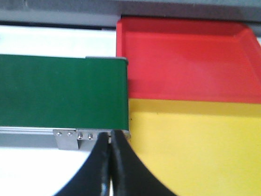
How far are the gripper fingertips from the yellow tray located at x=195, y=148? Tell me briefly.
The fingertips are 0.319 meters from the yellow tray located at x=195, y=148.
